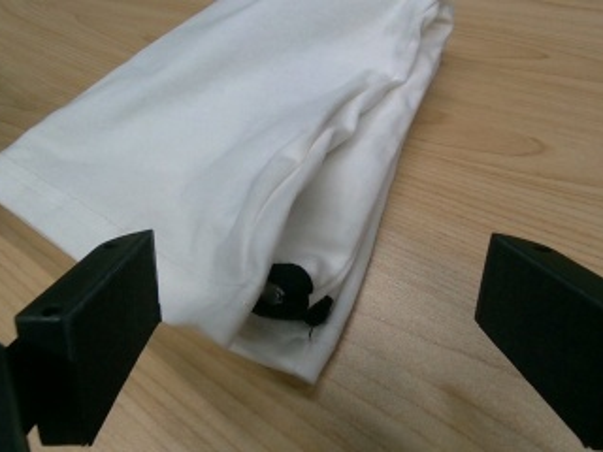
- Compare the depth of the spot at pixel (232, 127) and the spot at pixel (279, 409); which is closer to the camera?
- The spot at pixel (279, 409)
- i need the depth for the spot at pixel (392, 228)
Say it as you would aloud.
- Sixteen centimetres
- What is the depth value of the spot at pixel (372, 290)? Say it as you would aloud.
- Fourteen centimetres
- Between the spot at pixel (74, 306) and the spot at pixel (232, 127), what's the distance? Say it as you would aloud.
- Thirteen centimetres
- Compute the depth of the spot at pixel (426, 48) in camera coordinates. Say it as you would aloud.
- Eighteen centimetres
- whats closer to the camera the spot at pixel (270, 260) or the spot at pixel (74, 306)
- The spot at pixel (74, 306)
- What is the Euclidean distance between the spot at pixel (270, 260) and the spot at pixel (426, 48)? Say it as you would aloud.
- Thirteen centimetres
